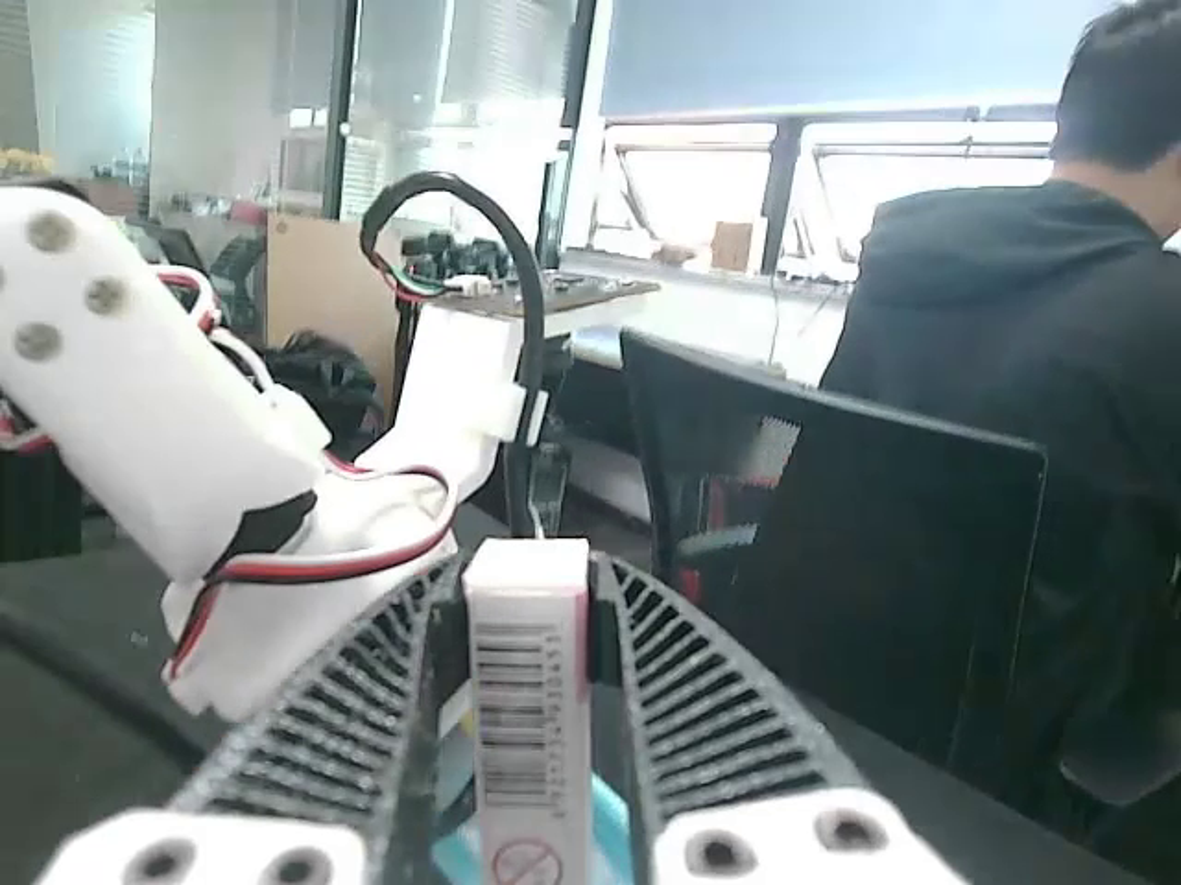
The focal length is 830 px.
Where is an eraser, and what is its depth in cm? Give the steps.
Location: (530, 721)
Edges: (476, 712), (589, 711)
Size in pixels = sqrt((589 - 476)^2 + (712 - 711)^2) = 113 px
True size: about 1.8 cm
Depth = focal length * true size / size in pixels = 830 * 1.8 / 113 = 13.2 cm
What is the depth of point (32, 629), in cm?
47.6
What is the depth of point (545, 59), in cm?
310.8
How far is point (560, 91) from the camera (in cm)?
314.4
